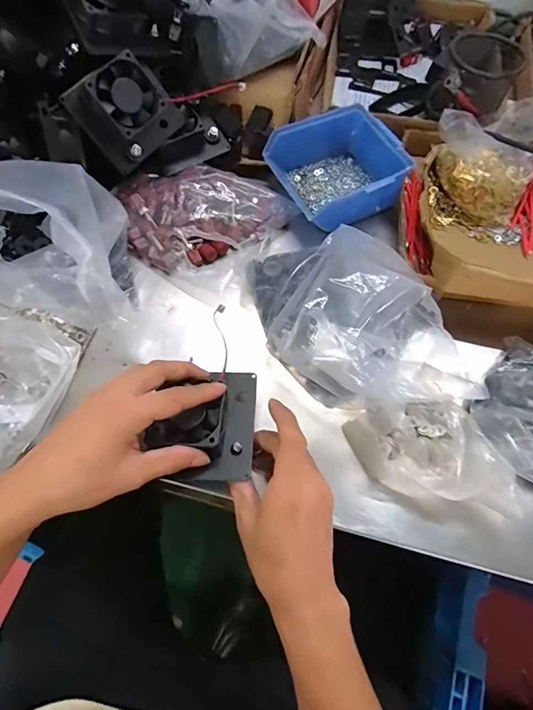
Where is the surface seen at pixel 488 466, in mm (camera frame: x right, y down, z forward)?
(179, 89, 341)

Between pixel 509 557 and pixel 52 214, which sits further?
pixel 509 557

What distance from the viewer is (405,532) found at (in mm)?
362

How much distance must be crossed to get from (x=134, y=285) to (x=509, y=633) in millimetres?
1074

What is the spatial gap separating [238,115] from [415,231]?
26.5 cm

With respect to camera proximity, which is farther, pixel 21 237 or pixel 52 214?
pixel 21 237

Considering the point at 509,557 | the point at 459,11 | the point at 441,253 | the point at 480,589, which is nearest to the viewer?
the point at 509,557

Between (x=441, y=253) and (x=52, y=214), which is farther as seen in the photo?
(x=441, y=253)

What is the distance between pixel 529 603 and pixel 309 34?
1.163 meters

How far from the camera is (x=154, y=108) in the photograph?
42.2 cm

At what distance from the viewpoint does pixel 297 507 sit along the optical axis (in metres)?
0.298

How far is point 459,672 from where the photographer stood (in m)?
0.467

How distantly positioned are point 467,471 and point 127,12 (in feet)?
1.733

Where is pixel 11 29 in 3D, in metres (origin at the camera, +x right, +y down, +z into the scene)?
(-0.244, -0.312, 0.382)

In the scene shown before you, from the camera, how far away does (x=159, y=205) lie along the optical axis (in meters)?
0.466

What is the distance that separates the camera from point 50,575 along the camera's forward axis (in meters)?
0.576

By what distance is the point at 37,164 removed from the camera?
352 mm

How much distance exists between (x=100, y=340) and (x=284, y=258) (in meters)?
0.211

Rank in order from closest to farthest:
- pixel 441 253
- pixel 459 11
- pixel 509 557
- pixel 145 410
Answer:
pixel 145 410 < pixel 509 557 < pixel 441 253 < pixel 459 11

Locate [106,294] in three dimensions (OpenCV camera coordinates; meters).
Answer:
(-0.140, -0.053, 0.361)

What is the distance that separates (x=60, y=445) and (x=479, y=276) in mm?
378

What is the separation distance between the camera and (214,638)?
0.932m

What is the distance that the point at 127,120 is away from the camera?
411 millimetres
